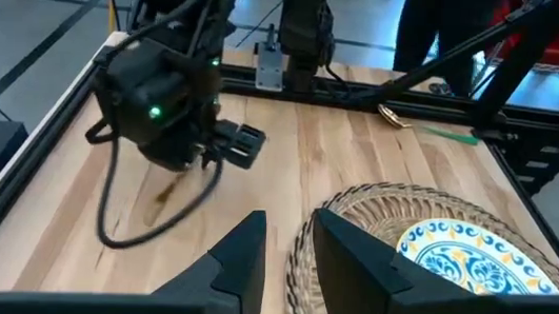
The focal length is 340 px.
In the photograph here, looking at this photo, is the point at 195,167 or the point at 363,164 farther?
the point at 363,164

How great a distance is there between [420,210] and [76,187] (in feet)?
1.563

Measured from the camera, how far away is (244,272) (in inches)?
2.58

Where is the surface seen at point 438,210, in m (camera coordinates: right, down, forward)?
(0.232, 0.078, 0.508)

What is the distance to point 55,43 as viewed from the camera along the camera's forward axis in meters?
2.066

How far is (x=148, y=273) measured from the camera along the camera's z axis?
0.365m

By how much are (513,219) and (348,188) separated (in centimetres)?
25.5

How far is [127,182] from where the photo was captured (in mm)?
450

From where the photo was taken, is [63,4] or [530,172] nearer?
[530,172]

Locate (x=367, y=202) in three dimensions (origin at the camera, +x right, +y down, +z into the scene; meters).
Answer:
(0.126, 0.066, 0.494)

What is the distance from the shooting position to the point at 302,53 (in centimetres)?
59.3

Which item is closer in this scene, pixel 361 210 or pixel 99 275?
pixel 99 275

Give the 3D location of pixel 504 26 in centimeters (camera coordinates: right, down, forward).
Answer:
(36.6, -21.1, 57.8)

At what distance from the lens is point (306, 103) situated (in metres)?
0.660

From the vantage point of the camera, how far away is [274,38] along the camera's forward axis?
759mm

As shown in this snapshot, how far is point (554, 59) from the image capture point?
190.2 cm

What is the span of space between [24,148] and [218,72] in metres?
0.327

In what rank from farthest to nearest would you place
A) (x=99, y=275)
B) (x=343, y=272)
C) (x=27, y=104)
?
(x=27, y=104) > (x=99, y=275) > (x=343, y=272)

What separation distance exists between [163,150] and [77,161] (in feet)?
0.650

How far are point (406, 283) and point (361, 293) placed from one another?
1.1 centimetres

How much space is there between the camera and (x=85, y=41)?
2.144 meters

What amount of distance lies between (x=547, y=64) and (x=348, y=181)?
201.0 centimetres

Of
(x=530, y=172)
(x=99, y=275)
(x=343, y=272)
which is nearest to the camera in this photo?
(x=343, y=272)
